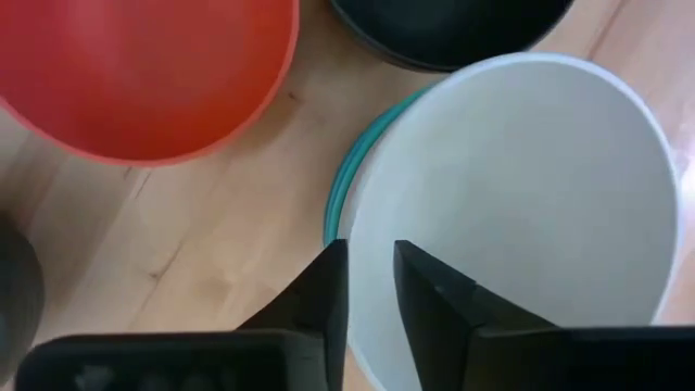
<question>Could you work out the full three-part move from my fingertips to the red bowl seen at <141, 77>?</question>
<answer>Left by 13.6 cm, up by 4.7 cm, forward by 13.1 cm</answer>
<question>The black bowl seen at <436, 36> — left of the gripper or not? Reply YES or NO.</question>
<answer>NO</answer>
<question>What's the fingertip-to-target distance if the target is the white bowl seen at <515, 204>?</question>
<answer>Roughly 12.2 cm</answer>
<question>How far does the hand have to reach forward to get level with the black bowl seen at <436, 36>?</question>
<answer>Roughly 16.6 cm</answer>
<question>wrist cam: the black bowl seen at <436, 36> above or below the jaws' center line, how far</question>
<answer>Up by 7.2 cm</answer>
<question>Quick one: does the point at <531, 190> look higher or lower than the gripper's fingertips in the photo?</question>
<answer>Higher</answer>
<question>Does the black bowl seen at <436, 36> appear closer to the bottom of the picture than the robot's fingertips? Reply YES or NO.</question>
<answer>NO</answer>
